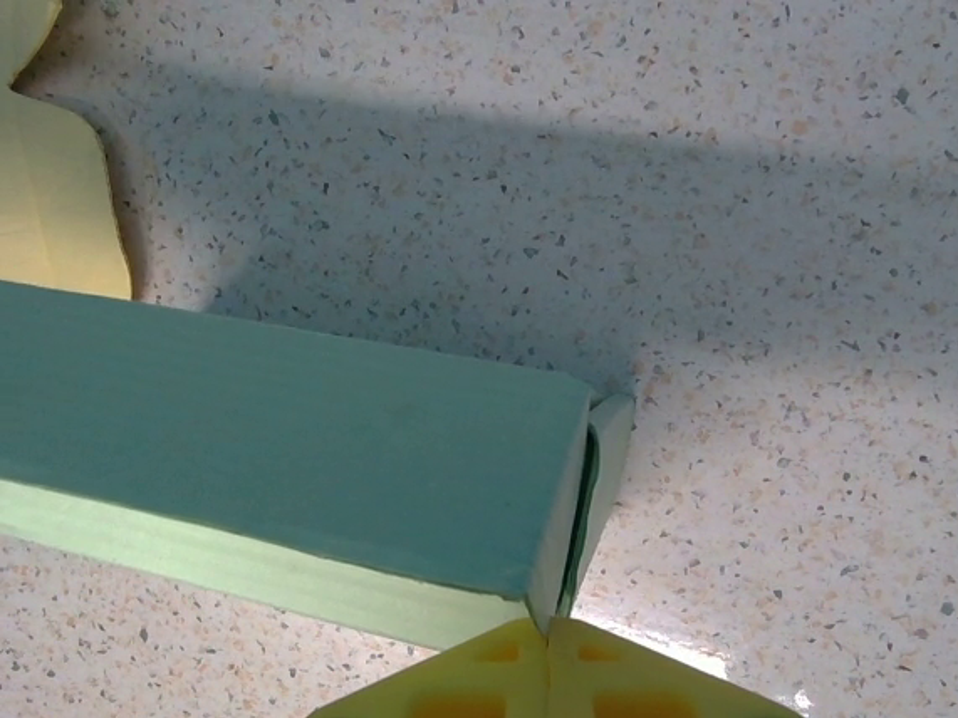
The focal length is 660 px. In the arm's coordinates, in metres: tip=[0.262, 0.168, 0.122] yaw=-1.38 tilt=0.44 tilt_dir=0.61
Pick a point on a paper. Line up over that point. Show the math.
Paper: pixel (61, 244)
Going straight down, the gripper lands at: (615, 498)
Offset right in the picture ≈ -0.194 m
Offset up in the picture ≈ 0.086 m
Picture right, in the arm's axes = (cos(yaw), sin(yaw)) = (cos(-1.38), sin(-1.38)) = (0.190, -0.982)
Picture up, in the arm's axes = (-sin(yaw), cos(yaw)) = (0.982, 0.190)
Move = offset right × picture right + offset up × picture up = -0.194 × (0.190, -0.982) + 0.086 × (0.982, 0.190) = (0.048, 0.207) m
Target = tip + move = (0.262, 0.168) + (0.048, 0.207) = (0.310, 0.375) m
Length of the move = √(0.048² + 0.207²) = 0.212 m
Lined up before the move (within 0.02 m)? 0.212 ≥ 0.02, so no
